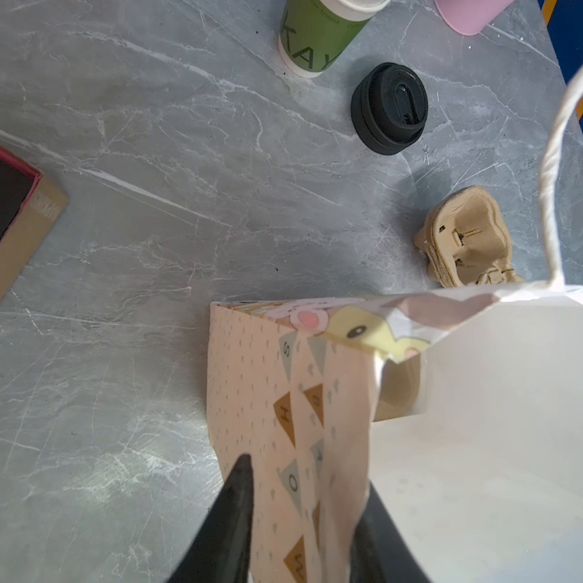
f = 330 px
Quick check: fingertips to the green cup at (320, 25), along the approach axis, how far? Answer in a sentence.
To be level with the green cup at (320, 25), the gripper must still advance 29.5 centimeters.
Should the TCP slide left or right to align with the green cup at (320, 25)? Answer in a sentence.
Measured against the claw, the green cup at (320, 25) lies right.
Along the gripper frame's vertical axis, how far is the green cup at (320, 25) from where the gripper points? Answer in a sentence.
The TCP, moving up or down in gripper coordinates to center on the green cup at (320, 25), needs to go 15.1 centimeters up.
